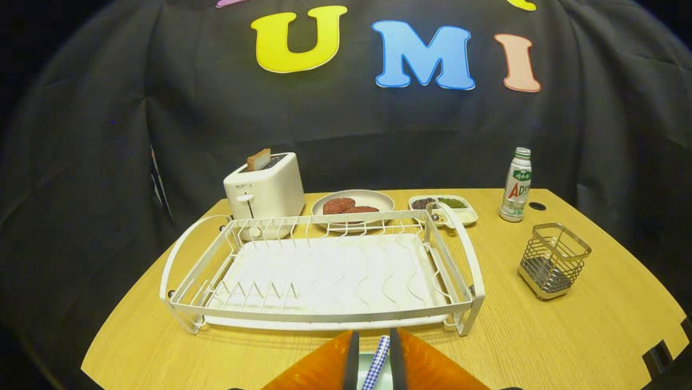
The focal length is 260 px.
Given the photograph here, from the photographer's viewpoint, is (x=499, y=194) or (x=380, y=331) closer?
(x=380, y=331)

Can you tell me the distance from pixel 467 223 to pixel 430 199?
6.01 inches

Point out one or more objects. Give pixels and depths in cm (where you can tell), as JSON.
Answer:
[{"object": "divided dish", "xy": [446, 209]}, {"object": "spoon", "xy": [373, 371]}, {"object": "dish rack", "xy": [326, 276], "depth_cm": 41.2}, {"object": "bottle", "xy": [516, 185], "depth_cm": 51.5}]

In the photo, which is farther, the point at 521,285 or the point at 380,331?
the point at 521,285

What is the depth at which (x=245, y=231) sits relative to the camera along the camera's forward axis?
52.4cm

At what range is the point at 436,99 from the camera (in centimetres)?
80.5

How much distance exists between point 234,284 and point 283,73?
0.729 meters

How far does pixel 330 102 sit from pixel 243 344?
77.8 centimetres

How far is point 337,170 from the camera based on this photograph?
87.7 centimetres

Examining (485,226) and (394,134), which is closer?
(485,226)

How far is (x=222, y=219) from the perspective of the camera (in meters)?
0.698

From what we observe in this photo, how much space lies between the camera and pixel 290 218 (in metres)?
0.501

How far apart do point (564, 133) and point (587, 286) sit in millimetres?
836

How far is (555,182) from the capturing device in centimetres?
85.2

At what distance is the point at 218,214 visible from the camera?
71.4 centimetres

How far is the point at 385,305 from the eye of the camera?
337 millimetres

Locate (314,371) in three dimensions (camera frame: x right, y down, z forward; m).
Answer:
(-0.016, 0.083, 0.085)

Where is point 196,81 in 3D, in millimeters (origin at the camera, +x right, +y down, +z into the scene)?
(-541, -484, 738)
